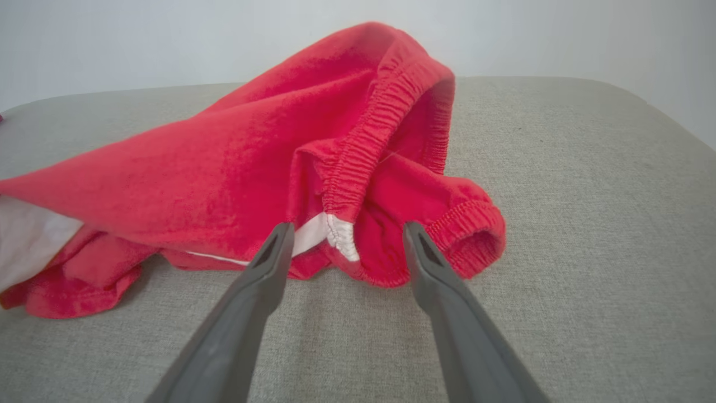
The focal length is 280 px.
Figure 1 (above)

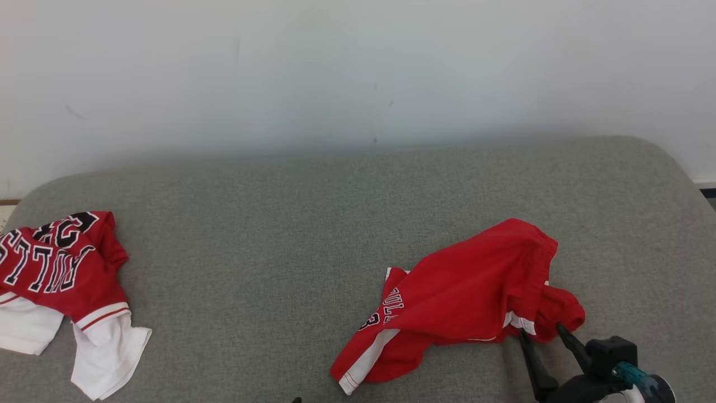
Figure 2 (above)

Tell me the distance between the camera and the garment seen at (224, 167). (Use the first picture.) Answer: 12 cm
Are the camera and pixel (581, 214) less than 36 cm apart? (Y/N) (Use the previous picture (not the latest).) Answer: Y
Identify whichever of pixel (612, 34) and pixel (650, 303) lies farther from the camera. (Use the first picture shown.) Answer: pixel (612, 34)
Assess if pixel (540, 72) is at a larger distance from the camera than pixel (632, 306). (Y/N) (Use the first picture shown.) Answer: Y
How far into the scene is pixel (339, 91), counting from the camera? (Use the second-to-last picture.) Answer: 13 cm
